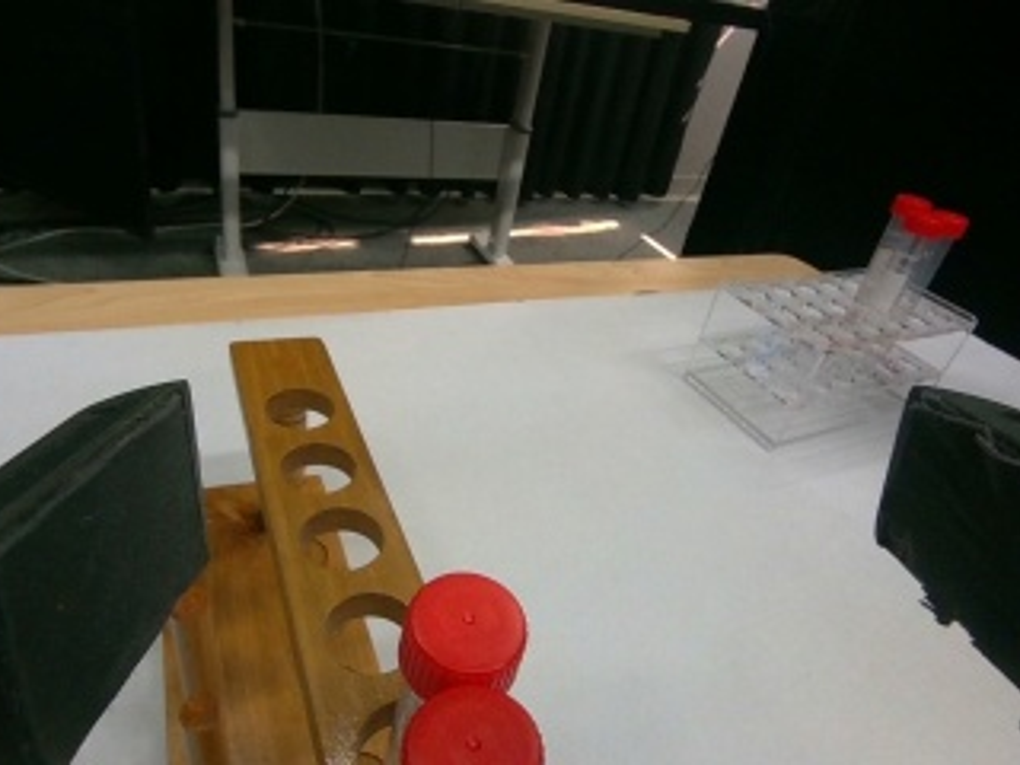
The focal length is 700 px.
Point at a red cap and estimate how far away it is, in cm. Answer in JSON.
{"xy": [463, 635], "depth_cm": 11.4}
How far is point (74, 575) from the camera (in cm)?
6.7
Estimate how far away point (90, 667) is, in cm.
6.9
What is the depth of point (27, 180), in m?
1.715
